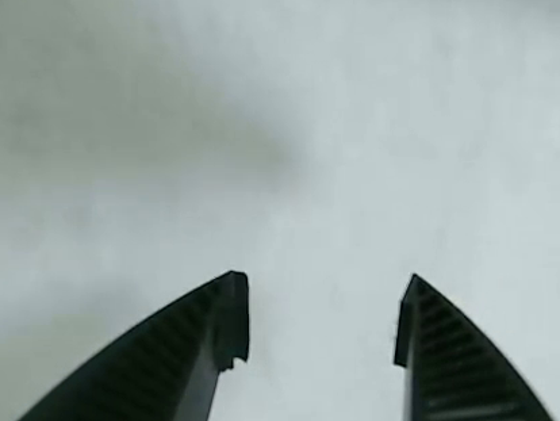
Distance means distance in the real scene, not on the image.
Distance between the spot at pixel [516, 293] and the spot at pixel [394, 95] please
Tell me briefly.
The distance is about 0.066 m.

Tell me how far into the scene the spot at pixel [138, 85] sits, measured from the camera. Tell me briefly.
Depth: 0.154 m.

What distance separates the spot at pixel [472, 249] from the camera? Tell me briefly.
The spot at pixel [472, 249] sits about 0.168 m away.

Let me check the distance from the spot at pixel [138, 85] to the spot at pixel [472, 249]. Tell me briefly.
Looks like 0.099 m.

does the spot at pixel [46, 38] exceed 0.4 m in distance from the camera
nope

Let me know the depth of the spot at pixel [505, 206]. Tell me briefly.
The depth is 0.167 m.

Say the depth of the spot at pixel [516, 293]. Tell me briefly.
It's about 0.172 m away.

